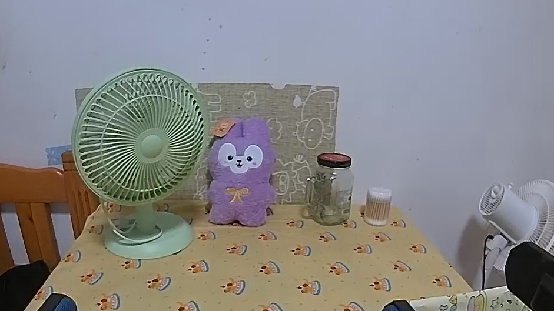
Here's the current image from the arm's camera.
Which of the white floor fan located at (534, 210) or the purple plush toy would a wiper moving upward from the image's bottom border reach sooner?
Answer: the white floor fan
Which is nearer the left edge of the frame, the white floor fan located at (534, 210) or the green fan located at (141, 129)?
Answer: the green fan
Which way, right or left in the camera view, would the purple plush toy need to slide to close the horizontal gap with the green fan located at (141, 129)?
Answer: left
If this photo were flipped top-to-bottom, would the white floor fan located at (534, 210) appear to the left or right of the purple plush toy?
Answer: right
